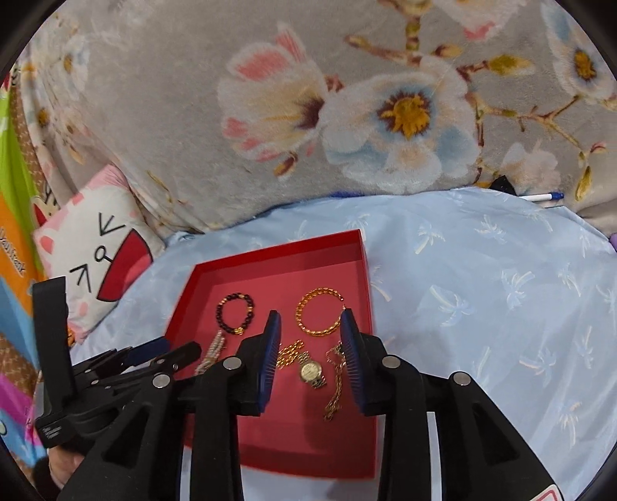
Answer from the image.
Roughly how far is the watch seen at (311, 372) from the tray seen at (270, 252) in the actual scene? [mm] 155
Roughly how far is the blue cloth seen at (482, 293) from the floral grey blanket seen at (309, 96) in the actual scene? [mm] 304
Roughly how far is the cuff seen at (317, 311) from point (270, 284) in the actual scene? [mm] 85
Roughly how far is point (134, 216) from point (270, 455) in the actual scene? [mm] 580
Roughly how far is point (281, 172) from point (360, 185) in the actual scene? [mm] 128
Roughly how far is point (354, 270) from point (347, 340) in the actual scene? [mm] 190
